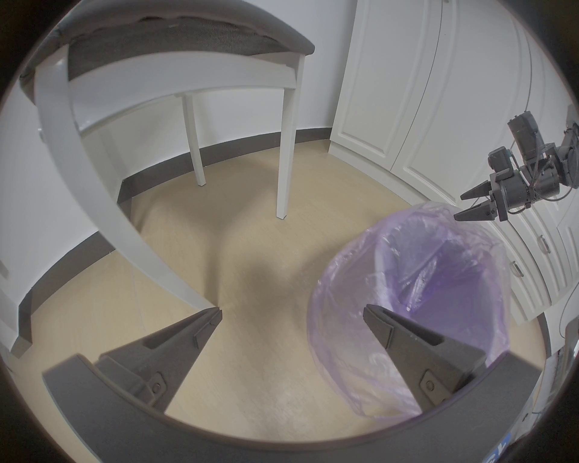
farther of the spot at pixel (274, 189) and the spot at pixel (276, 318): spot at pixel (274, 189)
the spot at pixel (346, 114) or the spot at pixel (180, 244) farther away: spot at pixel (346, 114)
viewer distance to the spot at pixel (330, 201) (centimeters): 57.6
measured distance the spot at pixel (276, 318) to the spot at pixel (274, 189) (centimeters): 44.7
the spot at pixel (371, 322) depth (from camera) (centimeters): 7.7
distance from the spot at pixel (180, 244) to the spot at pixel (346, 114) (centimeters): 92.5
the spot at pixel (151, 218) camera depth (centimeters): 43.5
